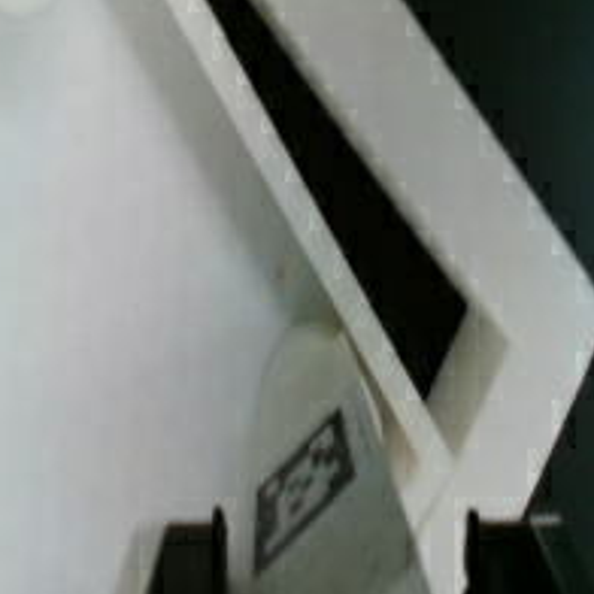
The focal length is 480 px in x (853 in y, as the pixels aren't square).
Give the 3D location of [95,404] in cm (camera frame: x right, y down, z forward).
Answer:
(-5.1, 1.5, 12.4)

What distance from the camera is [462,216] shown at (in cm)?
11.7

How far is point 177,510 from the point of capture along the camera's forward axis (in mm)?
127

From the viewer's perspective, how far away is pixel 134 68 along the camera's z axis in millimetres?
117

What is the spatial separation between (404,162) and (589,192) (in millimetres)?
72

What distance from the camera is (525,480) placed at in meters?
0.123

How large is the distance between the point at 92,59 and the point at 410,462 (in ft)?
0.306

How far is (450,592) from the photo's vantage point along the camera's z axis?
0.125m

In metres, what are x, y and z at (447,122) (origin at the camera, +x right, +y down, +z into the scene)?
(0.036, -0.024, 0.114)

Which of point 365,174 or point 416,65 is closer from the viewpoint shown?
point 416,65

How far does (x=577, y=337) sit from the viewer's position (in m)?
0.120

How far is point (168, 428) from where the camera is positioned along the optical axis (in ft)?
0.410

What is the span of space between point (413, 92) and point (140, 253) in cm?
7.1

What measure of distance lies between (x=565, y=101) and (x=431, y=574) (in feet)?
0.294

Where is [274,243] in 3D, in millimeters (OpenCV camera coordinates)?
(-6, -8, 121)

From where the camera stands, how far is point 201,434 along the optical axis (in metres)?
0.125

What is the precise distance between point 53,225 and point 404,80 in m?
0.088

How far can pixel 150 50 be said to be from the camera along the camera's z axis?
0.117 m
